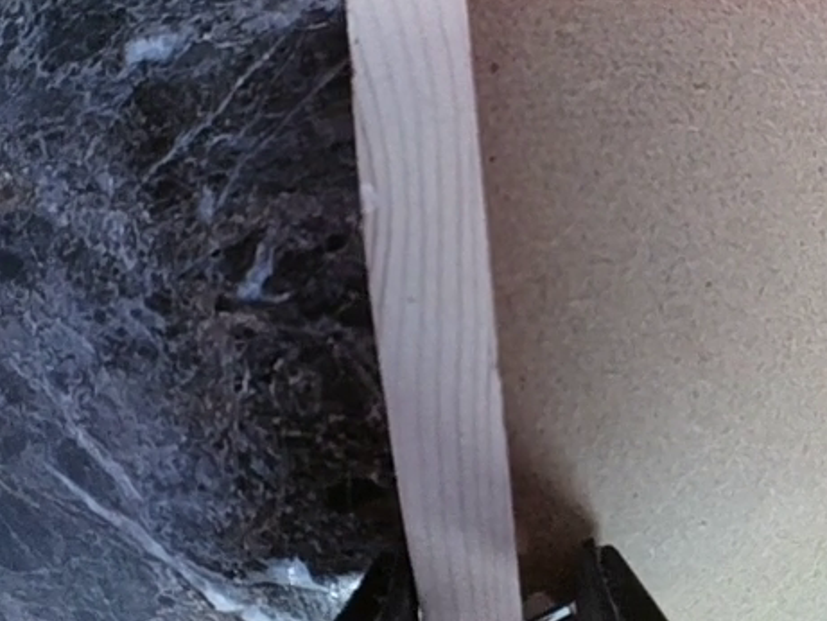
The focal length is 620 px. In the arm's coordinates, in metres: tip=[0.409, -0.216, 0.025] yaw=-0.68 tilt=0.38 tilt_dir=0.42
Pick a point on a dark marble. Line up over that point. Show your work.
Dark marble: at (158, 463)
Spot straight below the gripper: (497, 576)
Offset right in the picture ≈ -0.058 m
Offset up in the picture ≈ 0.017 m
Picture right, in the arm's axes = (cos(yaw), sin(yaw)) = (cos(-0.68), sin(-0.68)) = (0.778, -0.629)
Picture up, in the arm's axes = (-sin(yaw), cos(yaw)) = (0.629, 0.778)
Move = offset right * picture right + offset up * picture up = -0.058 * (0.778, -0.629) + 0.017 * (0.629, 0.778) = (-0.034, 0.050) m
Goal = tip + move = (0.409, -0.216) + (-0.034, 0.050) = (0.375, -0.166) m
Distance to move = sqrt((-0.034)^2 + 0.050^2) = 0.060 m
Lined up to begin with (within 0.02 m)? 0.060 >= 0.02, so no
